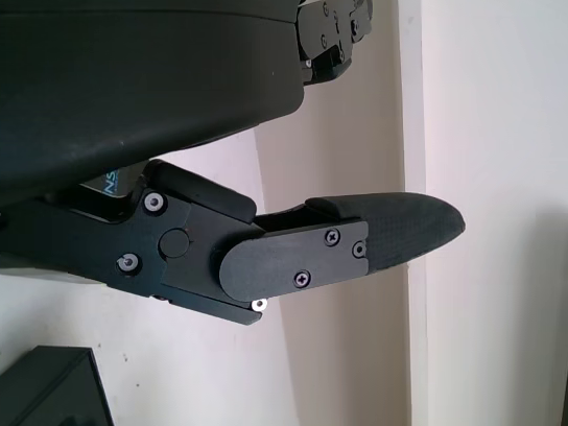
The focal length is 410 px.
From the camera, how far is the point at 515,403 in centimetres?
63.3

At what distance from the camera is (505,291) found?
22.27 inches

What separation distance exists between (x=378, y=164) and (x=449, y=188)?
0.303 ft

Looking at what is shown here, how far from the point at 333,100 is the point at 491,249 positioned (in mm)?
282

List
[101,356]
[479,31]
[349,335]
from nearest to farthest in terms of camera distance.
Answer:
[101,356]
[479,31]
[349,335]

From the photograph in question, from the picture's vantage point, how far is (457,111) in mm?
483

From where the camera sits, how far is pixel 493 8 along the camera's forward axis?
44.3 centimetres

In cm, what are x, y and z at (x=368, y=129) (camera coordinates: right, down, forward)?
(10.3, -10.3, 50.6)

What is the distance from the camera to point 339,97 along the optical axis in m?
0.495

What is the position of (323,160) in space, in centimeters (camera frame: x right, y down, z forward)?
(5.0, -6.8, 52.8)

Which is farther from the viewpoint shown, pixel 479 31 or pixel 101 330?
pixel 479 31

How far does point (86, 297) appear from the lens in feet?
0.853

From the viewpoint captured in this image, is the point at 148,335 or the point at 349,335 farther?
the point at 349,335

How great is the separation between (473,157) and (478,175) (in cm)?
2.5

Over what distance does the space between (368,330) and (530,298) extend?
224 mm

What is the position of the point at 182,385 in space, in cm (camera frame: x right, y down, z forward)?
(-9.1, 15.4, 36.8)

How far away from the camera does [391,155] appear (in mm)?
513

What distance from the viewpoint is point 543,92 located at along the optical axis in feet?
1.548

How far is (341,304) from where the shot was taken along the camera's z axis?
2.024ft

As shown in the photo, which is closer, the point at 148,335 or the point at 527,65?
the point at 148,335

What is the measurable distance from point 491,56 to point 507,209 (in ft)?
0.618

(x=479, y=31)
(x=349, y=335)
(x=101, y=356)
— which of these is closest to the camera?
(x=101, y=356)

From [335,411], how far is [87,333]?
55.0cm
